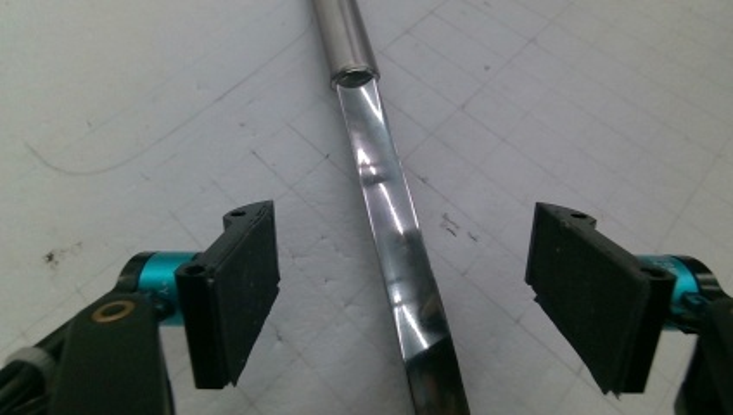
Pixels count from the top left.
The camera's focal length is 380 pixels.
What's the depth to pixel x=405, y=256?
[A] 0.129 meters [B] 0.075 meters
[A]

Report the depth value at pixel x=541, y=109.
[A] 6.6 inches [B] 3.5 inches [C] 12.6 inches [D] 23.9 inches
[A]

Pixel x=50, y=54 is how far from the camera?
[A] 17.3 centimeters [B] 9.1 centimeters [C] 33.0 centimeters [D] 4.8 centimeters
[A]

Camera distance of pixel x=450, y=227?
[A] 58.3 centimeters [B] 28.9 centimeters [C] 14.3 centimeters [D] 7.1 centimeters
[C]

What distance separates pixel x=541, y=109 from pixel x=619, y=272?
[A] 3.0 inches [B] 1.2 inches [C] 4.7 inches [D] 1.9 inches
[C]

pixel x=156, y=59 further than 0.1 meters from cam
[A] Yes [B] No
[A]

